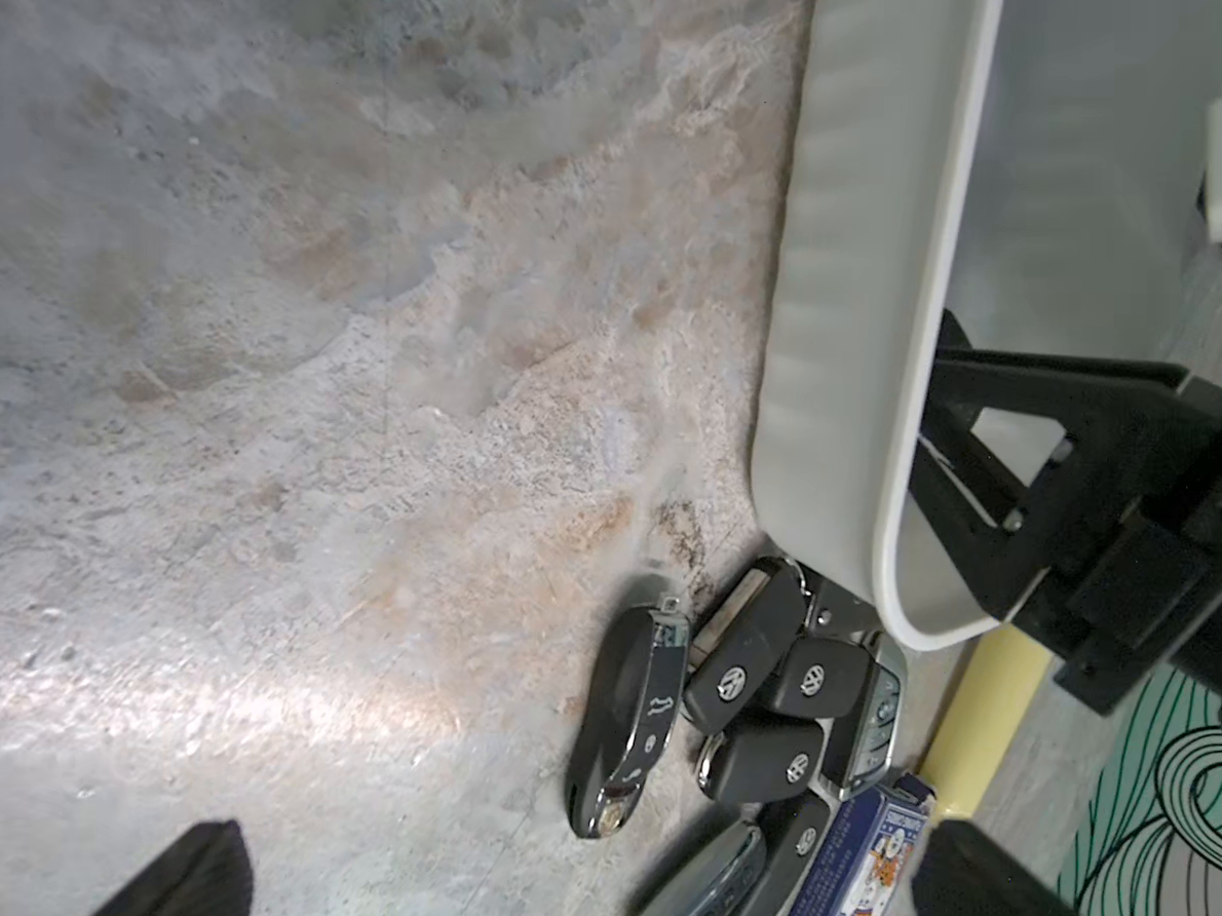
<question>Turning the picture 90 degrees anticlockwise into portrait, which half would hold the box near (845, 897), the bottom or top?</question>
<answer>top</answer>
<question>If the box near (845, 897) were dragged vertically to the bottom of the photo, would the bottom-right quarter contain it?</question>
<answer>yes</answer>
